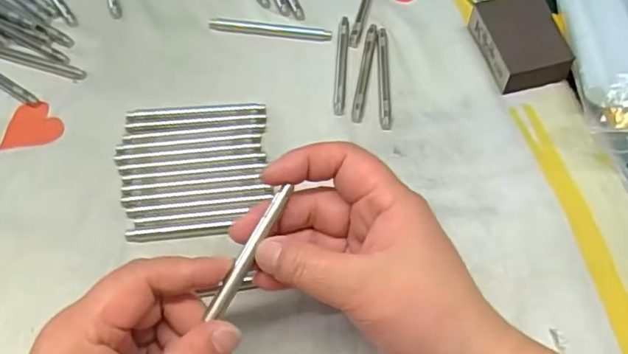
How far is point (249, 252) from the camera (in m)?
0.27
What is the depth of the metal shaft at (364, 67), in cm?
42.6
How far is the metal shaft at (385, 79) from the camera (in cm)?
42.3
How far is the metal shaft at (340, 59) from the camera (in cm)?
42.8
